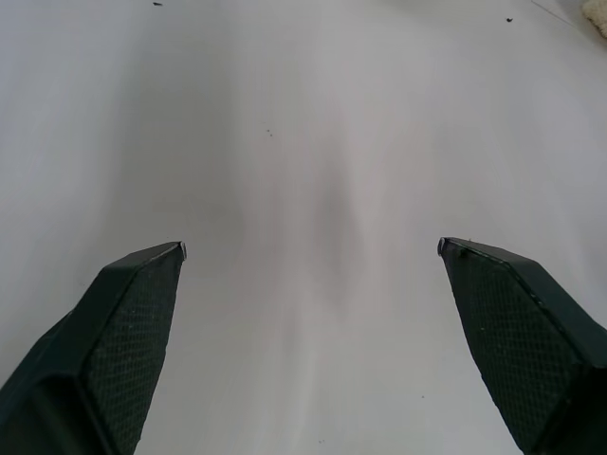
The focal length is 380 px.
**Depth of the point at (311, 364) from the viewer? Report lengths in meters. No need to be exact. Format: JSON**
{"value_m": 0.14}

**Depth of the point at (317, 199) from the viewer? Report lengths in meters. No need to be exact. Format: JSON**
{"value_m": 0.17}

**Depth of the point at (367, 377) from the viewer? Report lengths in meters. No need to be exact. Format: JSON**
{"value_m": 0.14}

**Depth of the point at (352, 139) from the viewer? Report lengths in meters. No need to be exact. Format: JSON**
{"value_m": 0.19}

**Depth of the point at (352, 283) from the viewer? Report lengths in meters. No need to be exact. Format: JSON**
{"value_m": 0.16}

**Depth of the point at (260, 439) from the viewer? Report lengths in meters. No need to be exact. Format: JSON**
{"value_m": 0.12}

